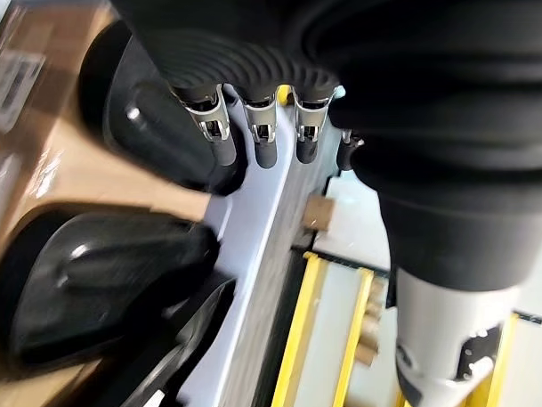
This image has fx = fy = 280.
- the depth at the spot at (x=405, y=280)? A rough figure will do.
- 7 centimetres.
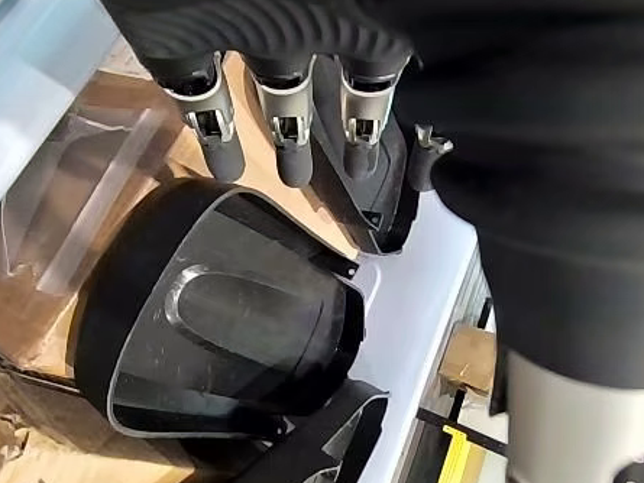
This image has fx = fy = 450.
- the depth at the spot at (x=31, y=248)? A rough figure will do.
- 23 centimetres.
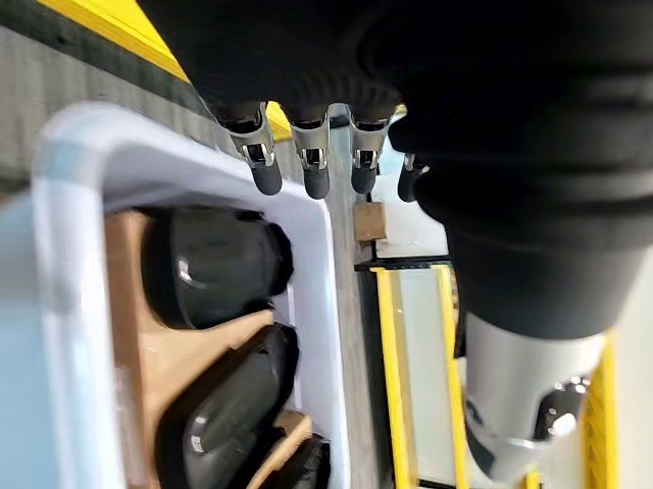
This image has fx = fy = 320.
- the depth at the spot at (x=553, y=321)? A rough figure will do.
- 6 centimetres.
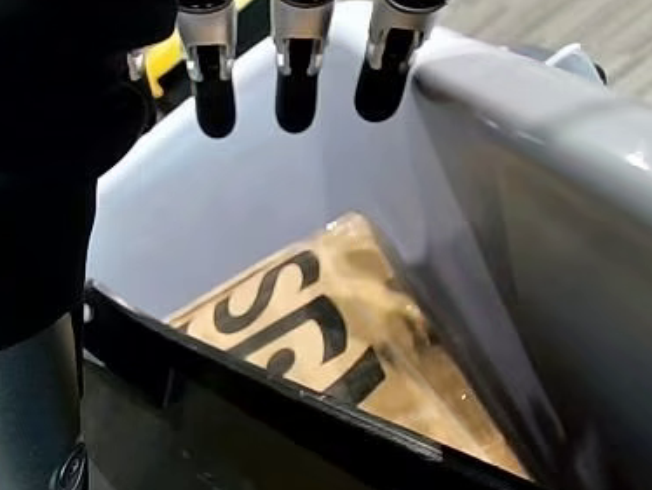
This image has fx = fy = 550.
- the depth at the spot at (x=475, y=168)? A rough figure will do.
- 13 centimetres.
